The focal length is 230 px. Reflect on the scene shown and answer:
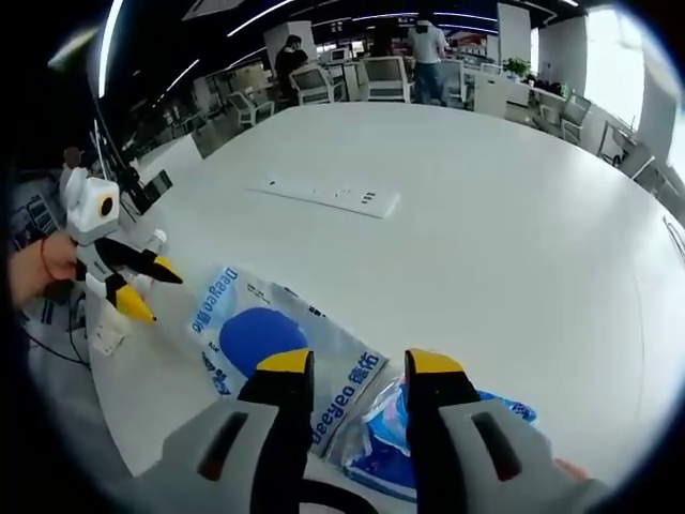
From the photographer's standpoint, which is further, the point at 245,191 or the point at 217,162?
the point at 217,162

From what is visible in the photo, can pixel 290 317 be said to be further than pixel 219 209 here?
No

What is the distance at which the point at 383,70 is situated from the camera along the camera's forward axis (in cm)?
179.8

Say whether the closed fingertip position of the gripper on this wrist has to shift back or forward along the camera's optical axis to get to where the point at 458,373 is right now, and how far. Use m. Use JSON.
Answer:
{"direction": "back", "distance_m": 0.054}

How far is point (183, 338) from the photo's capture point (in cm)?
20.8

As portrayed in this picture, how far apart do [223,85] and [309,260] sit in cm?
590.7

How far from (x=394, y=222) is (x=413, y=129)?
0.349m

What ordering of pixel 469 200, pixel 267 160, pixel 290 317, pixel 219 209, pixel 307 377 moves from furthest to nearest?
1. pixel 267 160
2. pixel 219 209
3. pixel 469 200
4. pixel 290 317
5. pixel 307 377

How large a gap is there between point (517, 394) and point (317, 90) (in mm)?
3062

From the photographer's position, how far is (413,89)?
2.010 meters

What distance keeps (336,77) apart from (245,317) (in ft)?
12.512

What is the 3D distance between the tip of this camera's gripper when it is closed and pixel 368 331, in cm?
7.3

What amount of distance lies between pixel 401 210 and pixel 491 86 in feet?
9.030

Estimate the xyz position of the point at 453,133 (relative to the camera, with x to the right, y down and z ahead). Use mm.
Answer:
(240, -282, 462)

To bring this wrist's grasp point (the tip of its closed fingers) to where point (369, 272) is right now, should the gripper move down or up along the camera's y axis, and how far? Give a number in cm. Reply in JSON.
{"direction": "up", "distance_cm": 3.0}

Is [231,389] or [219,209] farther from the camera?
[219,209]

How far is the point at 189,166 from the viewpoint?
5.183 ft

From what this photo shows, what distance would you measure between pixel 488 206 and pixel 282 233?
0.977 feet

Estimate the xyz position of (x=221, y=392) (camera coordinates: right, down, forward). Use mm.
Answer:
(-134, 143, 161)

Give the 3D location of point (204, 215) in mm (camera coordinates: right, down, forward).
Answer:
(-304, -66, 380)

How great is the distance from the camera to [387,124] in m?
0.531

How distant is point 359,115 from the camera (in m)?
0.626

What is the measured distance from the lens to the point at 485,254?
23.1 centimetres

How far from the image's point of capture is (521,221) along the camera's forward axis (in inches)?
9.99

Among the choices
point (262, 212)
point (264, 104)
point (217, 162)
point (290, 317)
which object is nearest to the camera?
point (290, 317)

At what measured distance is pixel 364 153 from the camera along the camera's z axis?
42.6 cm

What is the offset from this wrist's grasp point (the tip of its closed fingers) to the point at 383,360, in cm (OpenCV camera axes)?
(1.1, 3.3, 3.5)
